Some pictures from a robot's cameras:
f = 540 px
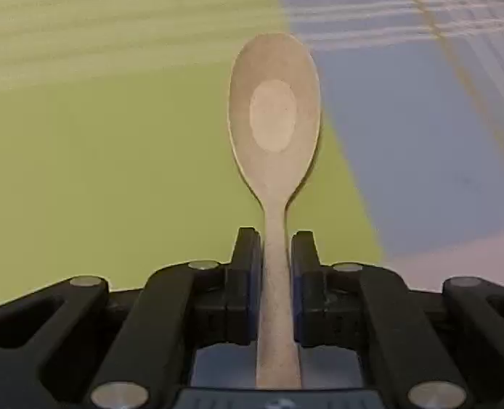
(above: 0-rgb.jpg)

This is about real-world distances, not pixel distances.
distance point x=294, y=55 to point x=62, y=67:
9.5 cm
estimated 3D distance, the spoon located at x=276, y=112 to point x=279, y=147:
1.5 cm
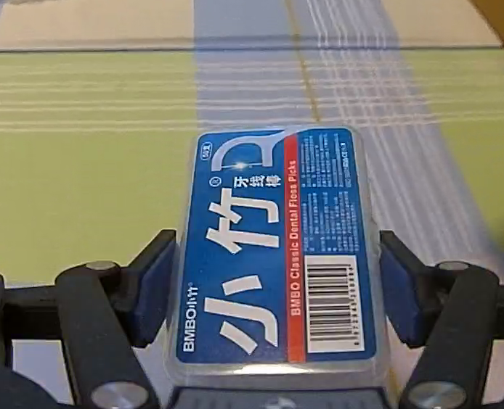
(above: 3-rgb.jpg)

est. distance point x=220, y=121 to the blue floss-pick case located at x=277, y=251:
18.3 cm
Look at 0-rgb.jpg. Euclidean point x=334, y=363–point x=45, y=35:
17.3 cm
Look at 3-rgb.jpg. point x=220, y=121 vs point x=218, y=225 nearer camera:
point x=218, y=225
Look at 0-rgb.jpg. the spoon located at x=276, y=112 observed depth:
19.9 cm
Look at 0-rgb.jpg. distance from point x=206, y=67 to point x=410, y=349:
16.3 cm
